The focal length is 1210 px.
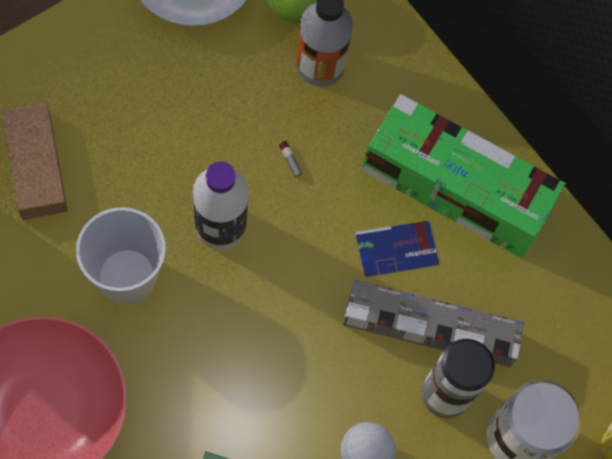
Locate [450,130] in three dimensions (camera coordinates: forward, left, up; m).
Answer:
(1.337, -0.160, 0.109)

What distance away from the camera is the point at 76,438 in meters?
1.256

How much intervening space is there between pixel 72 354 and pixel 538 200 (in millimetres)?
527

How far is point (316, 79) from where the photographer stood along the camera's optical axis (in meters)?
1.409

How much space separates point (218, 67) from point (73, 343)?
0.374 metres

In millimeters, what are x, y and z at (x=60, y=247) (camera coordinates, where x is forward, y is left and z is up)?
(1334, 271, -20)

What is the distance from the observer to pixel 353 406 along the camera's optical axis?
129.2 cm

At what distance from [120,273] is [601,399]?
54.1 cm

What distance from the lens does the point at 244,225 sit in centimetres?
131.7

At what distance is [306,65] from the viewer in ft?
4.561

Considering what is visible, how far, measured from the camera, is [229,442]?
1.270 meters

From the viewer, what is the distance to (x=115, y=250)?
1.325 m

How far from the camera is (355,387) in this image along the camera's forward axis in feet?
4.262

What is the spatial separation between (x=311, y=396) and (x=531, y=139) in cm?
62.9

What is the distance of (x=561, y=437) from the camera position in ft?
3.879

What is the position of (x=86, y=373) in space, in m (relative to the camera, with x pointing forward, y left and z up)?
(1.276, 0.232, -0.152)

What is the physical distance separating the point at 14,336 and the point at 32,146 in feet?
0.710

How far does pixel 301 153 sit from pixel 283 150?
23 millimetres
